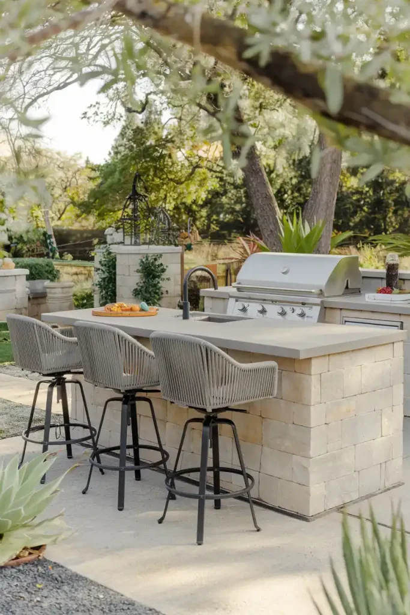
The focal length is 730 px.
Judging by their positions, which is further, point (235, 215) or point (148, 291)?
point (235, 215)

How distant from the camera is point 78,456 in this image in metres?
5.12

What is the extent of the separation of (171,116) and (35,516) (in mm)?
11969

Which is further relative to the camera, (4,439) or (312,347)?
(4,439)

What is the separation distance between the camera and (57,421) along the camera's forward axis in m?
6.00

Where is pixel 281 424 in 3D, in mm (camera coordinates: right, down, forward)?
(415, 635, 3990)

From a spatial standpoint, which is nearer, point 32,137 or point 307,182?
point 32,137

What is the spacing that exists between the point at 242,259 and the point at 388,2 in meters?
10.2

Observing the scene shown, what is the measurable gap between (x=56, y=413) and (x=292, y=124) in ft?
22.4

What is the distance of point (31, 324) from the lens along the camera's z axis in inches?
178

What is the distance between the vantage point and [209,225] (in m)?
20.4

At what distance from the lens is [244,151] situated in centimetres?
94

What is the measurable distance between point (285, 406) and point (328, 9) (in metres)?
3.07

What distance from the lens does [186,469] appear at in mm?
4121

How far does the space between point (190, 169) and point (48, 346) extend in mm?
12873

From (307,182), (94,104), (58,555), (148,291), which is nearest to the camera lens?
(58,555)

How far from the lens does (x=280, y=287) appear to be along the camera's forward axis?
20.6ft

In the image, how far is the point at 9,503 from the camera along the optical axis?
134 inches

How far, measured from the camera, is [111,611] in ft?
9.52

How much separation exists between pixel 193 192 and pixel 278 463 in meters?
14.0

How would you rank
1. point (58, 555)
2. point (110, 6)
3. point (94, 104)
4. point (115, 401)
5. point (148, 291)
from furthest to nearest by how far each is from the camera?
point (94, 104)
point (148, 291)
point (115, 401)
point (58, 555)
point (110, 6)

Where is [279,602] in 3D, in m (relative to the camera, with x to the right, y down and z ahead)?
(0.31, 1.21, 3.01)

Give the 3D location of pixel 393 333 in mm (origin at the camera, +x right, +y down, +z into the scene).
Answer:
(1107, 153, 4309)
